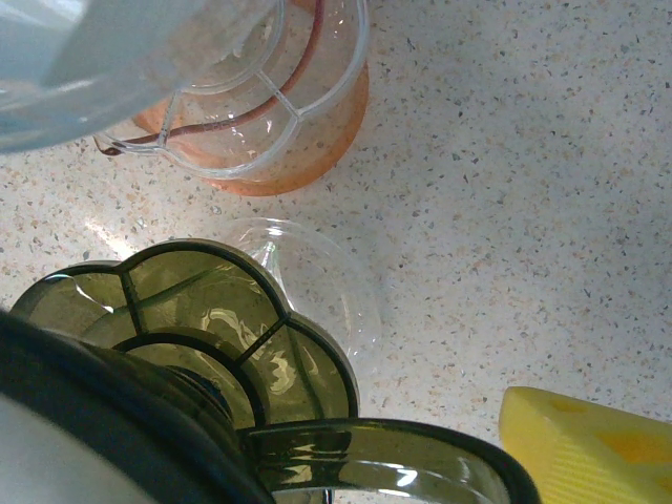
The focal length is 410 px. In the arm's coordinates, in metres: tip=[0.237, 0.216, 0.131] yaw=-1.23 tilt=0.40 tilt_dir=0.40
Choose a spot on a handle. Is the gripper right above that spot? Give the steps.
Handle: at (404, 459)
Going straight down, the gripper lands at: (343, 408)
Gap right in the picture ≈ 0.011 m
Gap up in the picture ≈ 0.002 m
Picture right, in the arm's axes = (cos(yaw), sin(yaw)) = (cos(-1.23), sin(-1.23)) = (0.334, -0.942)
Picture up, in the arm's axes = (-sin(yaw), cos(yaw)) = (0.942, 0.334)
Move = gap right × picture right + gap up × picture up = 0.011 × (0.334, -0.942) + 0.002 × (0.942, 0.334) = (0.006, -0.010) m
New position = tip + move = (0.237, 0.216) + (0.006, -0.010) = (0.243, 0.206) m
Length of the move = √(0.006² + (-0.010)²) = 0.012 m
Lined up (within 0.02 m)? 0.012 < 0.02, so yes
